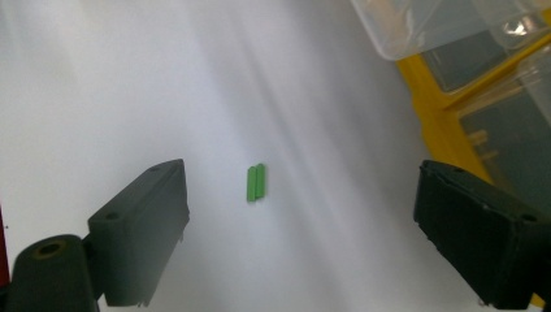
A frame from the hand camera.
### So which is further, the small flat green block at (255,182) or the spot at pixel (346,33)?
The spot at pixel (346,33).

### the spot at pixel (248,64) further than 0.1 metres from cam
Write 1 for yes and 0 for no.
1

### what's the real distance the small flat green block at (255,182) to the spot at pixel (363,34)
(in m)
About 0.162 metres.

### is the spot at pixel (413,170) closer than 0.09 metres to the camera
Write 1 for yes and 0 for no.
0

### What's the camera depth reading for the spot at pixel (363,34)? (in m)
About 0.249 metres.

### From this vantage point, how far off is the spot at pixel (91,151)? (in m)
About 0.216 metres.

### Find the depth of the spot at pixel (274,81). (in m)
About 0.235 metres.

### Estimate depth: the spot at pixel (389,105). (in m)
About 0.233 metres.

